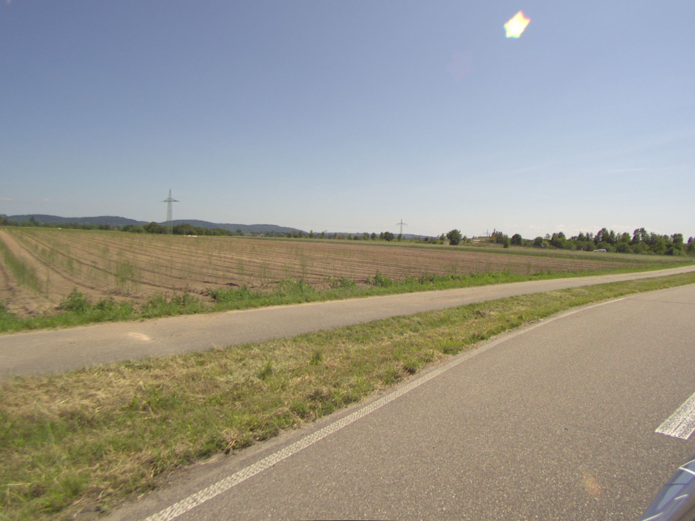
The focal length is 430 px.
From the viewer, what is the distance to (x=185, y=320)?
871cm

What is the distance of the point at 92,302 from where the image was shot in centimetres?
935

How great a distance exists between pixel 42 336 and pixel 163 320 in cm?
209

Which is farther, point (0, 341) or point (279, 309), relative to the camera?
point (279, 309)

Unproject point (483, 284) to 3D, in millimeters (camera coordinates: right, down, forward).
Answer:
(6112, 1020, 19463)

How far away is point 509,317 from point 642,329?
2.55 meters

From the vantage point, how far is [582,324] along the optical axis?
9436 mm

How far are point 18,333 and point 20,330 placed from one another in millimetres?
128

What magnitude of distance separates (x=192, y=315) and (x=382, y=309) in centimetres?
455

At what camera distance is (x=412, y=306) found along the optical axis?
38.0ft

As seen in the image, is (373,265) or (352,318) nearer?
(352,318)

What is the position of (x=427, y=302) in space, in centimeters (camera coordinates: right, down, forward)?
(231, 118, 1245)

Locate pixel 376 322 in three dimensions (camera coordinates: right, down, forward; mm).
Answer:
(602, 1225, 8913)

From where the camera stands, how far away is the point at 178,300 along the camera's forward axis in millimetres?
10149

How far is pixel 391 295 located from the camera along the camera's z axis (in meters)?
14.2

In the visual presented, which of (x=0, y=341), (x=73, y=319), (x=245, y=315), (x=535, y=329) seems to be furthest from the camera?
(x=245, y=315)

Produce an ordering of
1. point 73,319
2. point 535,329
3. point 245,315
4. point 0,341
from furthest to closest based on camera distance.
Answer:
point 245,315 → point 535,329 → point 73,319 → point 0,341

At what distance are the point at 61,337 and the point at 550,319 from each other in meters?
9.94

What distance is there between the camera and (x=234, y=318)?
29.9ft

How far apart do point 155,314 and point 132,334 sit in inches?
64.4

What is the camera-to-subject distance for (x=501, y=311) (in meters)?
11.8

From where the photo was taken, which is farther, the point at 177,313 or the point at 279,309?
the point at 279,309

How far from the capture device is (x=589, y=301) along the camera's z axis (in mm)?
13646
